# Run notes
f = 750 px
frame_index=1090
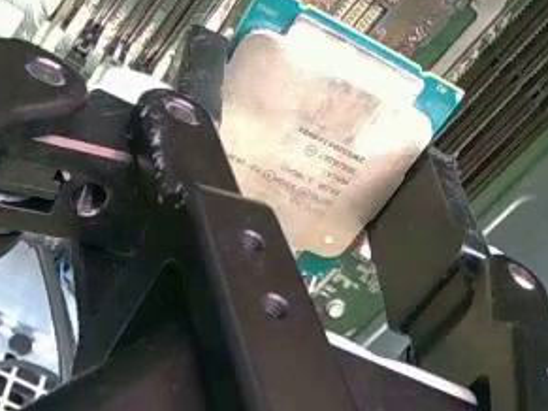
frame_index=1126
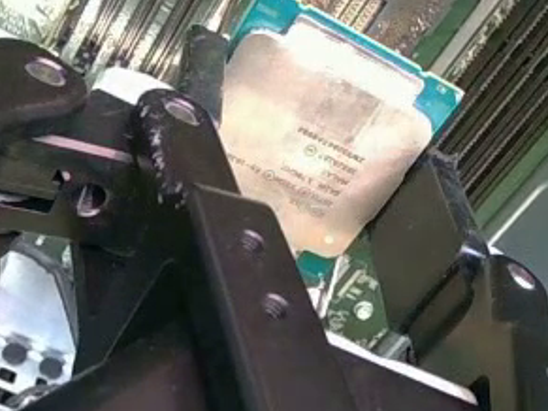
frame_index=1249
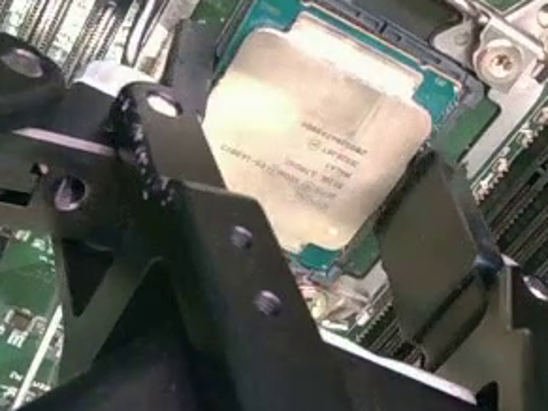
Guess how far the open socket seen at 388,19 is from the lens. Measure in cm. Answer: around 14.7 cm
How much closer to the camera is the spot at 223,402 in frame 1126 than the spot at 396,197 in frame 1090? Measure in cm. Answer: 7.9 cm
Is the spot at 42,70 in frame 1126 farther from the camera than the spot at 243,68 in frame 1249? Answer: no
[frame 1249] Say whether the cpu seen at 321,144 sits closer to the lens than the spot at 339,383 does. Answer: no
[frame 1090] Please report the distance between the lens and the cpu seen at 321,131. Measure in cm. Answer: around 14.1 cm
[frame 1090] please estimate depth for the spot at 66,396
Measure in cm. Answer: around 6.7 cm
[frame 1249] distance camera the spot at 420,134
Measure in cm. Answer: around 15.4 cm
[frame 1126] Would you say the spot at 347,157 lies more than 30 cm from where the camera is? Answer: no
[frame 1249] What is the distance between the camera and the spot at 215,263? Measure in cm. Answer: around 8.0 cm
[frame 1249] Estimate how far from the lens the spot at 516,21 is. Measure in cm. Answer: around 14.7 cm
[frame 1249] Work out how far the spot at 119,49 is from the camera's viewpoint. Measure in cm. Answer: around 14.8 cm
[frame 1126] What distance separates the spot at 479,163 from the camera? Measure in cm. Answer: around 26.9 cm
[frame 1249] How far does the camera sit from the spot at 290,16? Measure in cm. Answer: around 14.2 cm
